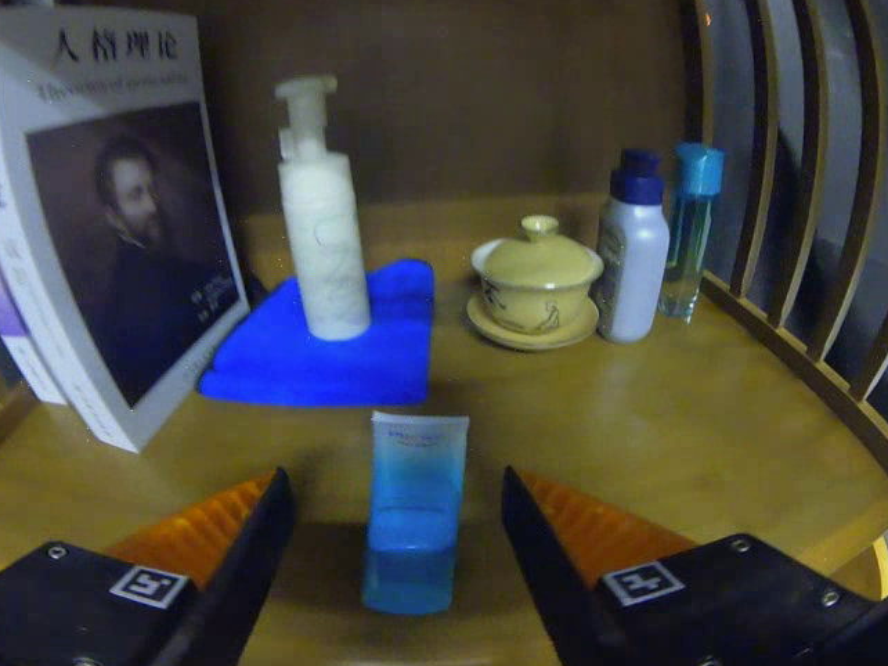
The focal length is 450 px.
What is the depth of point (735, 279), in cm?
27.8
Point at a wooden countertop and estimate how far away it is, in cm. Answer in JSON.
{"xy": [672, 436], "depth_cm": 19.3}
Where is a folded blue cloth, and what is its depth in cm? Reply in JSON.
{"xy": [327, 353], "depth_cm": 26.0}
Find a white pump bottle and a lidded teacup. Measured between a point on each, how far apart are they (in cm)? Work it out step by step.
White pump bottle: at (324, 222), depth ≈ 25.0 cm
Lidded teacup: at (535, 280), depth ≈ 24.8 cm
Offset in the image plane ≈ 12.5 cm
Depth offset = 25.0 − 24.8 = 0.2 cm
Total distance = √(offset in the image plane² + depth offset²) = √(12.5² + 0.2²) = 12.5 cm
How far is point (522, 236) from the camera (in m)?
0.29
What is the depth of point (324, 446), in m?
0.22
